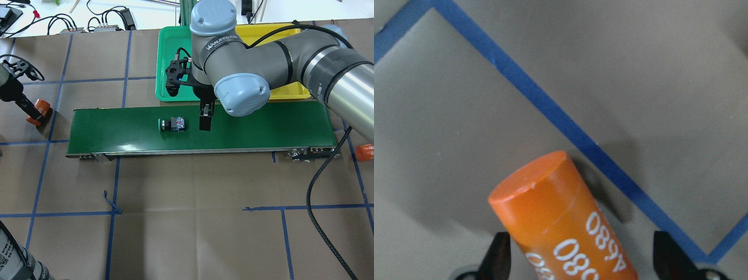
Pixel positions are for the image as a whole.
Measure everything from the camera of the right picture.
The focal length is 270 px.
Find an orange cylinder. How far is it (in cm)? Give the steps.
Pixel: (561, 233)
Endpoints: (525, 255), (600, 211)
Size in the image = √((600 − 525)² + (255 − 211)²) = 87 px
Physical size ≈ 4.2 cm
Distance = focal length × physical size / size in the image = 270 × 4.2 / 87 = 13.0 cm
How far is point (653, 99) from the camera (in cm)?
16.7
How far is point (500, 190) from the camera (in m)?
0.136
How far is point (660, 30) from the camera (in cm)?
16.3
